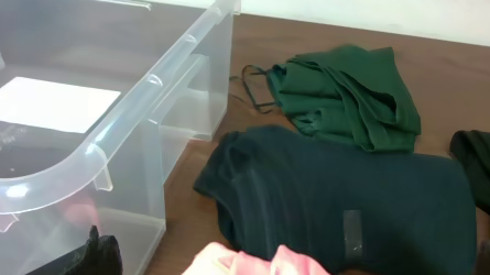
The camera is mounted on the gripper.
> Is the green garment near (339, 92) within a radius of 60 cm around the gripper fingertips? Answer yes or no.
Yes.
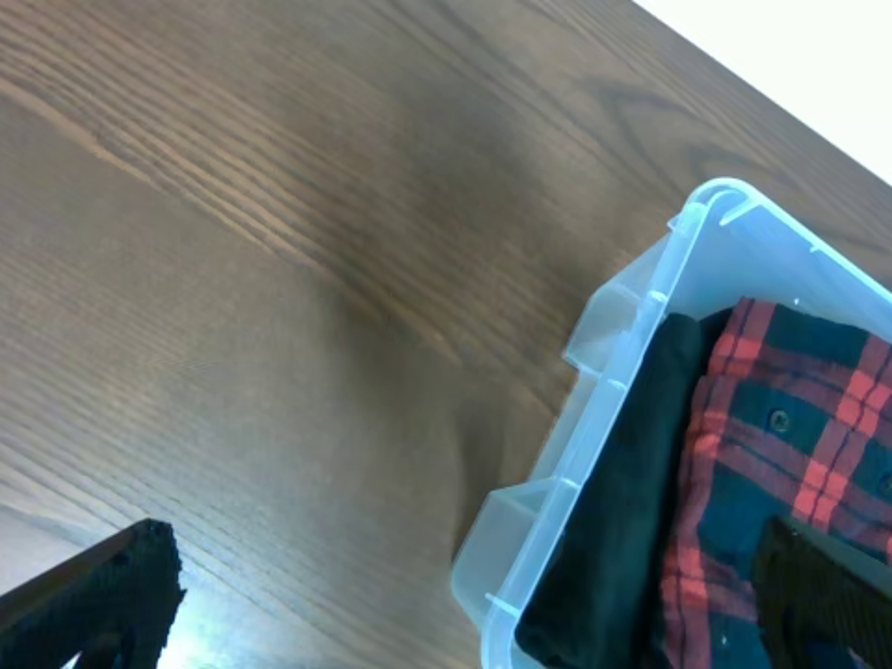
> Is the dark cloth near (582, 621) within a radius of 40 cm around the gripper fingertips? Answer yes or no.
Yes.
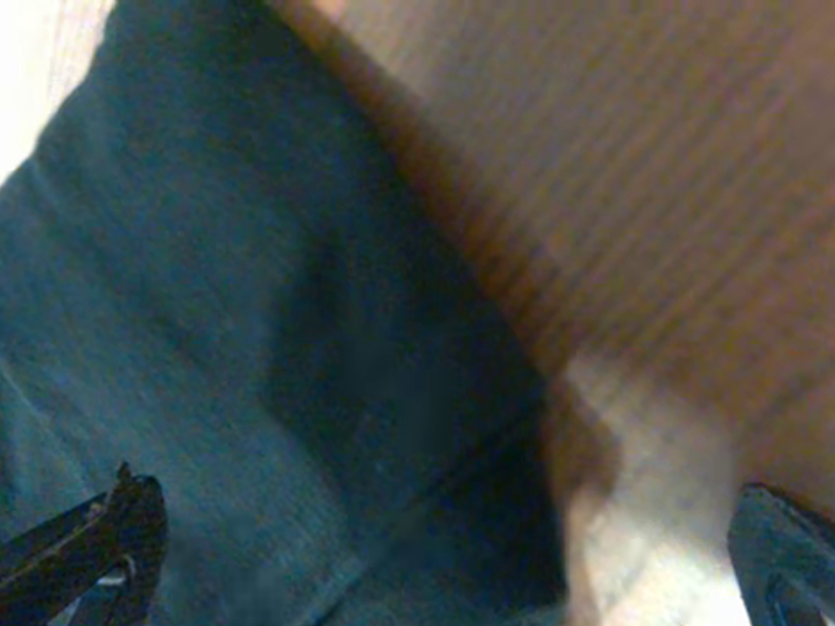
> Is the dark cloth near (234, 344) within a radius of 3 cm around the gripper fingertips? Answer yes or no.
No.
